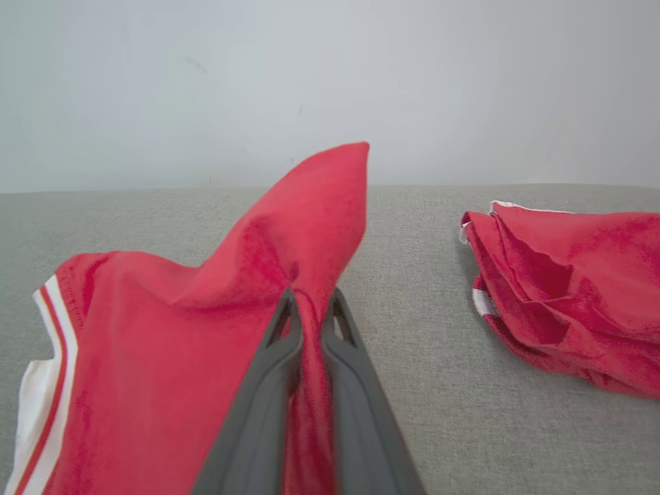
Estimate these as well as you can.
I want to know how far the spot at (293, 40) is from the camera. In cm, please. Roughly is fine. 50
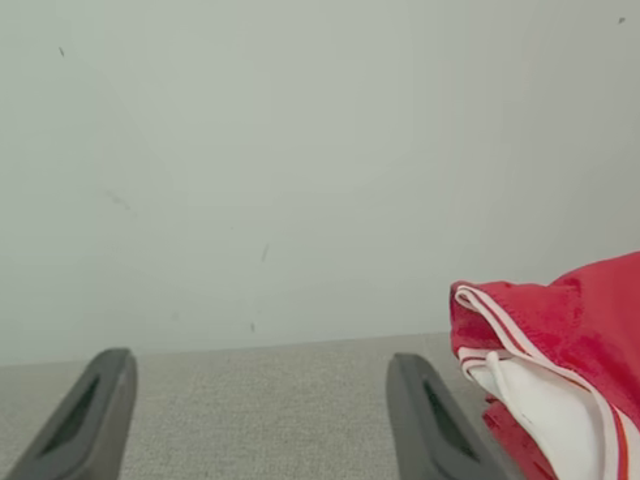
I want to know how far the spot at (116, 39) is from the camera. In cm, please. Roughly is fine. 66
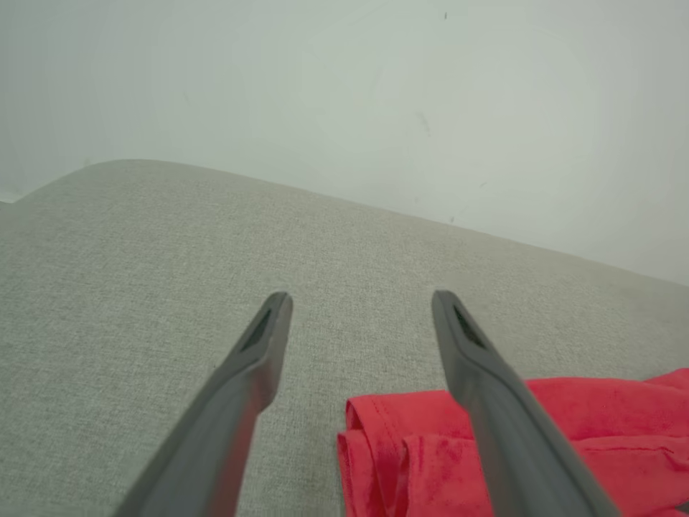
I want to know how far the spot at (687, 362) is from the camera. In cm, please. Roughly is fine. 31
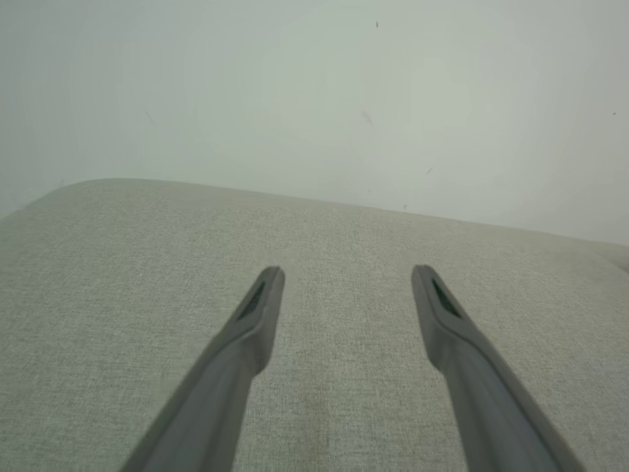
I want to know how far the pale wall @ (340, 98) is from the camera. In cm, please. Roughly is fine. 62
